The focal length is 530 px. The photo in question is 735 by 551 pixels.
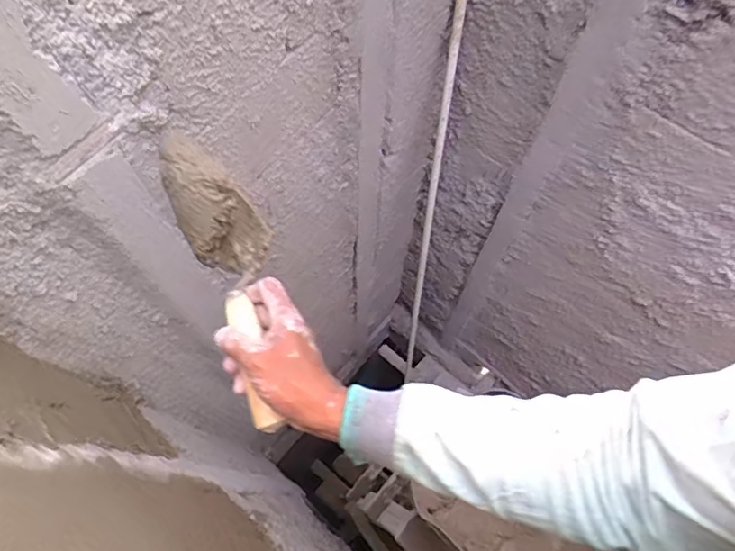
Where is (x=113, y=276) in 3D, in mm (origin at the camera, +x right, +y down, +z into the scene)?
(-398, 2, 804)

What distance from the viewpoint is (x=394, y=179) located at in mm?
1546

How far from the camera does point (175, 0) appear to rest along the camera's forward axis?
583 millimetres

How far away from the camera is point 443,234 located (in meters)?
1.88

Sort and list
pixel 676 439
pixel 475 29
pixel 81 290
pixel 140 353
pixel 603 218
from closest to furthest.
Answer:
pixel 676 439, pixel 81 290, pixel 140 353, pixel 475 29, pixel 603 218

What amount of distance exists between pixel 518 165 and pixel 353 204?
1.416ft

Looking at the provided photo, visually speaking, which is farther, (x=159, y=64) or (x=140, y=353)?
(x=140, y=353)

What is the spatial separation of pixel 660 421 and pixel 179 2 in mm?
622

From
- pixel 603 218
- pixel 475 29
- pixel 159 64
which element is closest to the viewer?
pixel 159 64

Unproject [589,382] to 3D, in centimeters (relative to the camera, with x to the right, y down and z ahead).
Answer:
(78.1, 37.6, 192.9)

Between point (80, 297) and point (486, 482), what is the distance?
65.2cm

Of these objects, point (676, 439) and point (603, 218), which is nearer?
point (676, 439)

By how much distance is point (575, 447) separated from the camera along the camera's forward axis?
1.264 ft

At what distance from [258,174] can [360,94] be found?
0.27 m

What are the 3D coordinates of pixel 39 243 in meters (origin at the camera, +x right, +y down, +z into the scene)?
(-0.417, -0.041, 0.645)

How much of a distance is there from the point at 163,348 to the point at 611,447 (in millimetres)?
917

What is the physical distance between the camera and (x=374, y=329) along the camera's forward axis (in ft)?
9.05

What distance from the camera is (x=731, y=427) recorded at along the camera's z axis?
0.31 m

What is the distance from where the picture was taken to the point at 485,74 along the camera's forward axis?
1.23m

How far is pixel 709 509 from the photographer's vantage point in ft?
1.02

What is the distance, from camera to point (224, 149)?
83.1 centimetres

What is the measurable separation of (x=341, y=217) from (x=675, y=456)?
3.695 feet
